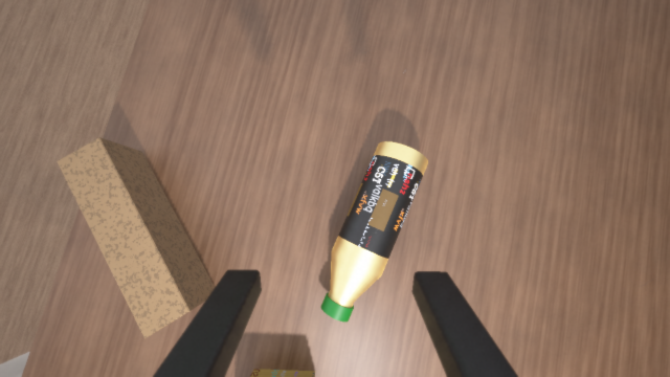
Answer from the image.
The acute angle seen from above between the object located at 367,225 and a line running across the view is 66°.
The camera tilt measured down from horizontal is 84°.
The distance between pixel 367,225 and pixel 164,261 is 18.7 centimetres.
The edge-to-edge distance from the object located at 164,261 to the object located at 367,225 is 11.4 centimetres.
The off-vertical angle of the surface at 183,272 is 0°.
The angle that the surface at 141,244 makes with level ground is 0°.
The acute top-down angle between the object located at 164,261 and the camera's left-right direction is 59°.
